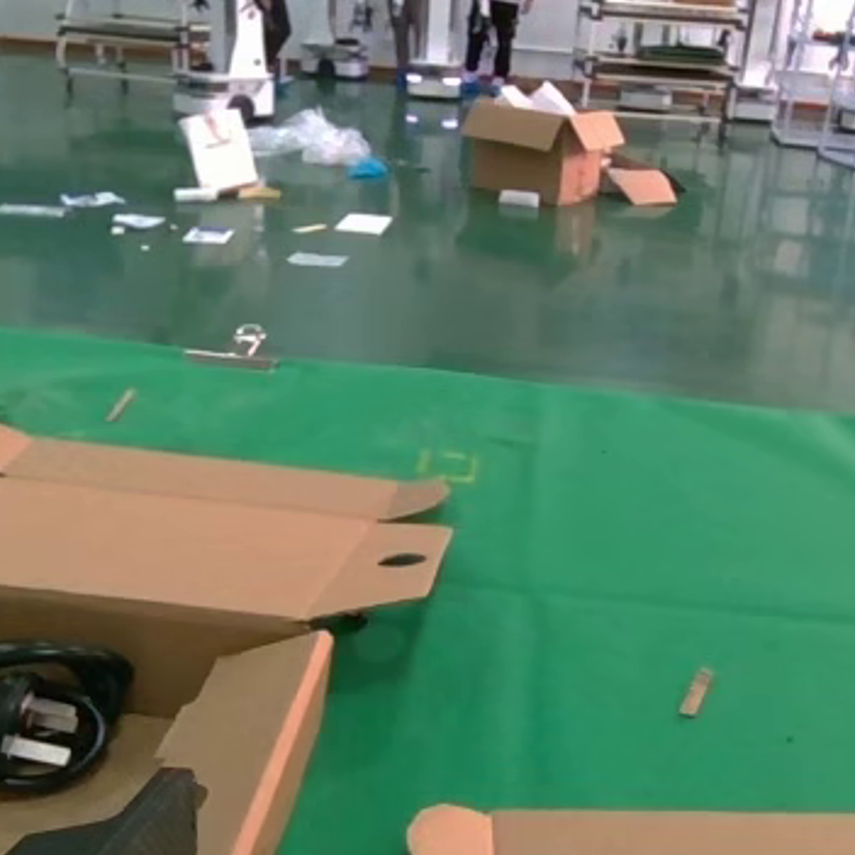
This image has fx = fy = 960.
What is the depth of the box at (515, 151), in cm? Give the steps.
Physical size ≈ 56.4 cm
Edge pixels: (469, 147), (599, 161)
Apparent size = sqrt((599 - 469)^2 + (161 - 147)^2) = 131 px
Depth = focal length * physical size / apparent size = 960 * 56.4 / 131 = 413.3 cm
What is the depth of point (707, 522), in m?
0.581
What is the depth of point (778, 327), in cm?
311.6
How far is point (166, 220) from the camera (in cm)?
355.1
